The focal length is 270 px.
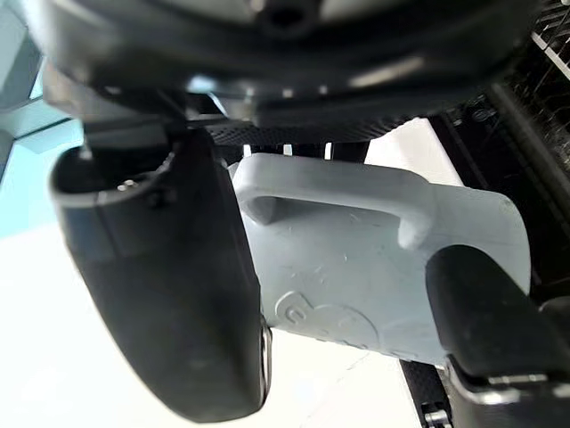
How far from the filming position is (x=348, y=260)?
0.343 ft

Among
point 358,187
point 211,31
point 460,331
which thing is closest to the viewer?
point 211,31

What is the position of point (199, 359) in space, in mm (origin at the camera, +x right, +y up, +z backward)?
(-20, -33, -62)

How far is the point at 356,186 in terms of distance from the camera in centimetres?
8.6

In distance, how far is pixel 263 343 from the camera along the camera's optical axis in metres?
0.081

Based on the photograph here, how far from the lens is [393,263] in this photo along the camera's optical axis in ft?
0.329

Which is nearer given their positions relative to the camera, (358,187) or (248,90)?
(248,90)

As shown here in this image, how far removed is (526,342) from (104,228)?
0.266ft

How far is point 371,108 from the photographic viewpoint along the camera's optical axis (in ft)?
0.177

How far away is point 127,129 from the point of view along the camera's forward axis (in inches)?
1.80

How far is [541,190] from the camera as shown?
0.284 metres

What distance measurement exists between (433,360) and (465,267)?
0.053m

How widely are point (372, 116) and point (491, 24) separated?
0.023m

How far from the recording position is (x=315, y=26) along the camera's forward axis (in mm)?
39

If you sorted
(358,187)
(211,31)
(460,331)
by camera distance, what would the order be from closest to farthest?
(211,31) < (460,331) < (358,187)

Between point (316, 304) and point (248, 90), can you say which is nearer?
point (248, 90)

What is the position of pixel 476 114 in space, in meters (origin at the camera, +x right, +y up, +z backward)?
(0.230, 0.126, -0.327)

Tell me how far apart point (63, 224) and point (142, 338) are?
27mm

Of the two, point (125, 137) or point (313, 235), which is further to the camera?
point (313, 235)

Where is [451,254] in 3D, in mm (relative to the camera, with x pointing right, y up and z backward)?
(48, -11, -79)

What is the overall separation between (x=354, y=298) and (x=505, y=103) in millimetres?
371

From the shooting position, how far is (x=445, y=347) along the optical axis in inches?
2.45

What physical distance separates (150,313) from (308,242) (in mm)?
67
